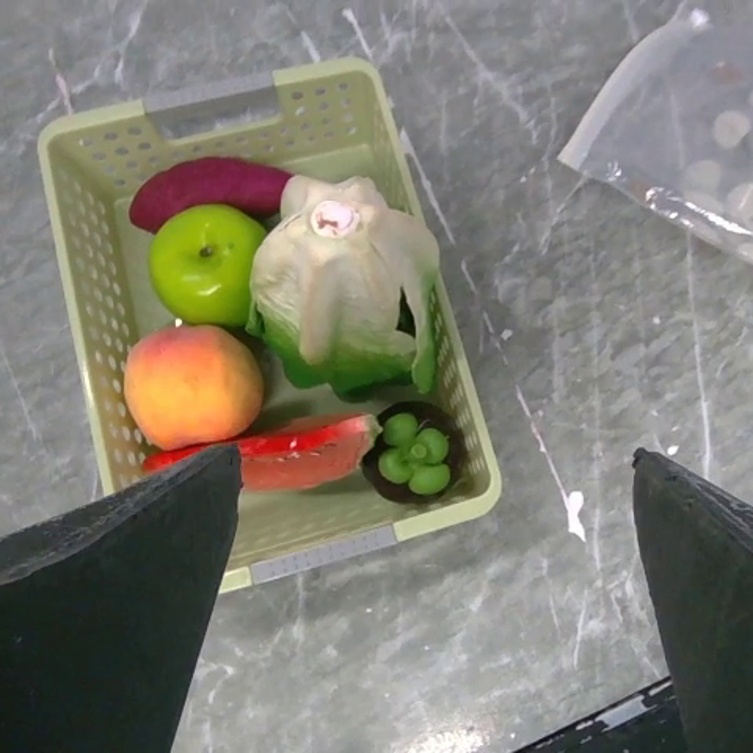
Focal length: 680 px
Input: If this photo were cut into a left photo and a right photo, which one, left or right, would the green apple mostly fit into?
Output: Left.
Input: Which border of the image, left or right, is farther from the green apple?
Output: Right.
